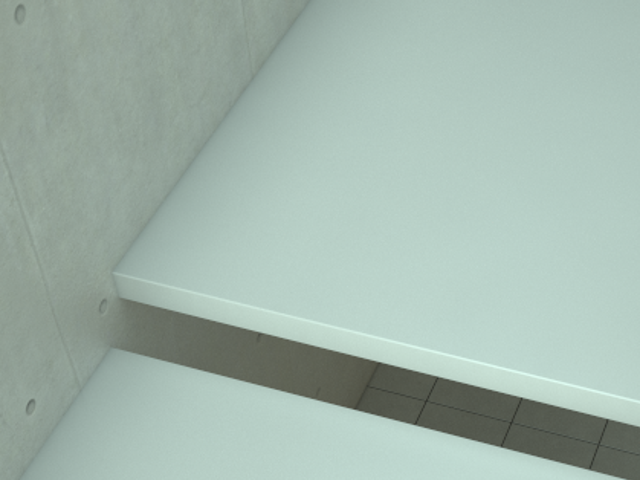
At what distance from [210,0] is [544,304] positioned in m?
1.02

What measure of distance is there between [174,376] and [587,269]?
91cm

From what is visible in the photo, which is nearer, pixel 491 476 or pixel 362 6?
pixel 491 476

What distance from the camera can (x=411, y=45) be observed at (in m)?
3.49

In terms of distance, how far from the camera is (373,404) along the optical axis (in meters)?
4.72

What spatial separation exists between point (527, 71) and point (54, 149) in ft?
4.19

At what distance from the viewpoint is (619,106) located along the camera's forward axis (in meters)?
3.25

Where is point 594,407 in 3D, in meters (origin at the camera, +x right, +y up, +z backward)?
(0.54, -0.32, -2.57)

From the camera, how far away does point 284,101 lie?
3.34 metres

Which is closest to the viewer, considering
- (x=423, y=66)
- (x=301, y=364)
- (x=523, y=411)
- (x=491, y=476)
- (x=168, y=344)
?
(x=491, y=476)

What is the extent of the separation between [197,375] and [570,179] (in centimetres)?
95

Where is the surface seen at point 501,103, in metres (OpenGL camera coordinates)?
(0.44, 0.31, -3.29)

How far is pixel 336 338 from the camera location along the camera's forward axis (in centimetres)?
275

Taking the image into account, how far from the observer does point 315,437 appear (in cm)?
270

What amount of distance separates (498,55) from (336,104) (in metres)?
0.44

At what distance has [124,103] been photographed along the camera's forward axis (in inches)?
112

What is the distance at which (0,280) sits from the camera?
2520 millimetres

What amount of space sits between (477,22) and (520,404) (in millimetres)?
1600

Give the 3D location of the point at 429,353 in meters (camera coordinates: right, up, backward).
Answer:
(0.22, -0.22, -2.67)

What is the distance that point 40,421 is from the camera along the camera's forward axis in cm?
271

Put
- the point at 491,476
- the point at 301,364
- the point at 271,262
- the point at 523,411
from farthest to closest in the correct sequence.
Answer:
the point at 523,411, the point at 301,364, the point at 271,262, the point at 491,476

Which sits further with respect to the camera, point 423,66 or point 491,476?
point 423,66

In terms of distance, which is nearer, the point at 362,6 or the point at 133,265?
the point at 133,265
